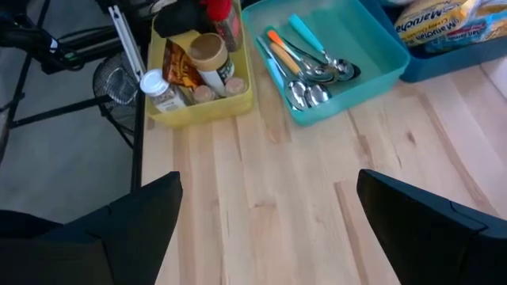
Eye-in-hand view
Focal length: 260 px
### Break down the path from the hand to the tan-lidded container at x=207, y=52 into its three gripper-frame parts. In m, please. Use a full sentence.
To bring the fingertips to the tan-lidded container, the gripper must move 0.076 m to the left, 0.044 m up and 0.314 m forward.

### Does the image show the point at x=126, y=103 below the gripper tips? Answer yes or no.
No.

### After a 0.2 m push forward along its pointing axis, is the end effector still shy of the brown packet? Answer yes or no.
Yes

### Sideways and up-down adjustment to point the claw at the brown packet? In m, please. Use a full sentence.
To face the brown packet head-on, the hand should translate 0.125 m to the left and 0.015 m up.

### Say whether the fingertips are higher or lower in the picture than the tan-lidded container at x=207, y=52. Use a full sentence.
The fingertips are lower in the picture.

